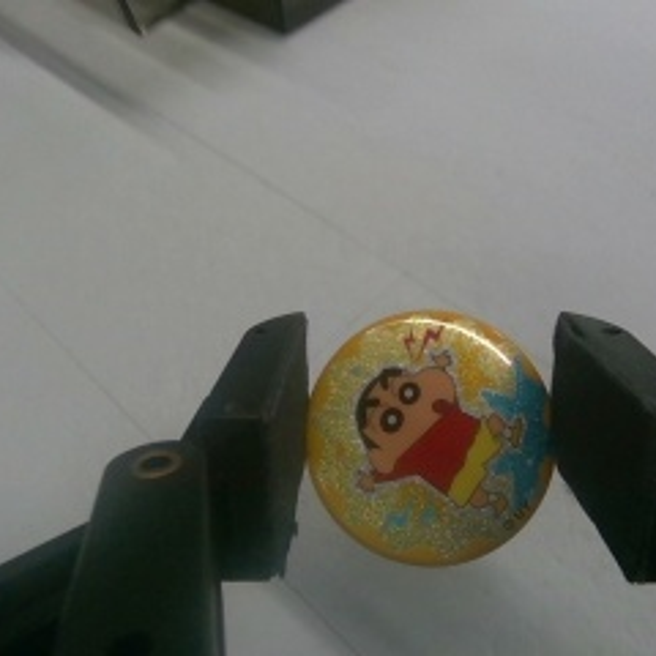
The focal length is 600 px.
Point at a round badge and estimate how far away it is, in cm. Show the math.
Location: (430, 460)
Edges: (430, 312), (430, 564)
Span in pixels = 564 - 312 = 252 px
Actual span ~ 3.6 cm
Distance = focal length * actual span / span in pixels = 600 * 3.6 / 252 = 8.6 cm
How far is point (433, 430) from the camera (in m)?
0.085
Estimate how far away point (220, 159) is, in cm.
23.6
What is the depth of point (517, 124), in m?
0.240
